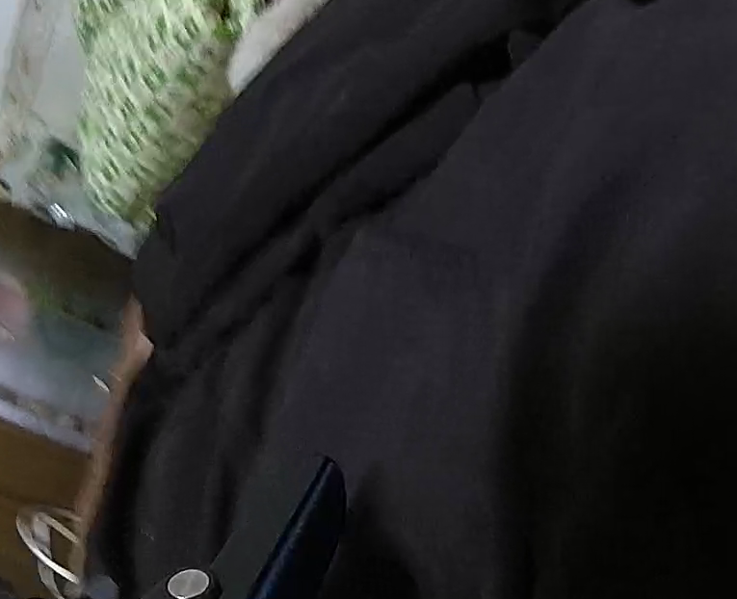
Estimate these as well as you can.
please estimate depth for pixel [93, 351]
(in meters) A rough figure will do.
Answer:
1.29
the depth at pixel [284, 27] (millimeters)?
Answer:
542
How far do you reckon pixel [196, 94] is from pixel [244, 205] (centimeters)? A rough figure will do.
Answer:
51
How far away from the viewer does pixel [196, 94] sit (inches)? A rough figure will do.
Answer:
30
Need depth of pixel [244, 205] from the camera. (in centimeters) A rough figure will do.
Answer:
33
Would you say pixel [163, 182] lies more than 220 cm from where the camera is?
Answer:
nope
